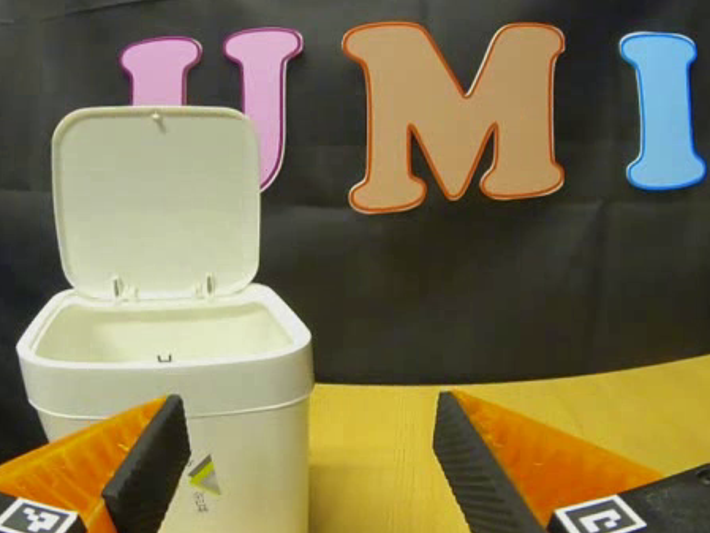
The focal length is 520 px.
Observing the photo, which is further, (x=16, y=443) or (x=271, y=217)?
(x=16, y=443)

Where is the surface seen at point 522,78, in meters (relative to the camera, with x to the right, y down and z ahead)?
(0.243, -0.288, 0.629)

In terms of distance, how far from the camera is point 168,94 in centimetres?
68.0

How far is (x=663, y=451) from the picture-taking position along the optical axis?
0.503m

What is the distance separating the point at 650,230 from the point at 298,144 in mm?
552

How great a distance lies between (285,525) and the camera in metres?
0.348

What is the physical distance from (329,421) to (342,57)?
1.899 feet

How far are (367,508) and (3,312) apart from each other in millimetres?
750

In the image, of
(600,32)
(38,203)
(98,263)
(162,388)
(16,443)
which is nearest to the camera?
(162,388)

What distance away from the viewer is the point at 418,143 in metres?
0.667

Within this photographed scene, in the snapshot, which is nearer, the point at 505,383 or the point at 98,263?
the point at 98,263

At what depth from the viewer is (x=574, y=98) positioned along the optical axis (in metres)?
0.634

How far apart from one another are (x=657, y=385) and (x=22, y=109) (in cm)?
118.6

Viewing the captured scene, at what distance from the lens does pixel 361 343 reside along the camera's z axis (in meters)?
0.766

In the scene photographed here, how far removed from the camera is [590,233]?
68.5 centimetres

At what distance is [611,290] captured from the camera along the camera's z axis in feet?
2.309

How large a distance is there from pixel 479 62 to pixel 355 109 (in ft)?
0.643

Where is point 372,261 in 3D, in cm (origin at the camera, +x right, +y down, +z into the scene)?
(2.5, -0.7, 72.5)

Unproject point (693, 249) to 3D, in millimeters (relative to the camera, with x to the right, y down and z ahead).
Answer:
(534, 2, 665)

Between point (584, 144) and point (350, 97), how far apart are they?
13.81 inches

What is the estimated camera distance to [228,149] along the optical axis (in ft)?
1.359

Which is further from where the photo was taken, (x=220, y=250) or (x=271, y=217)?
(x=271, y=217)

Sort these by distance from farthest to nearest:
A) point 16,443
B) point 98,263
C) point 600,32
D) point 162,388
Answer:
point 16,443 → point 600,32 → point 98,263 → point 162,388
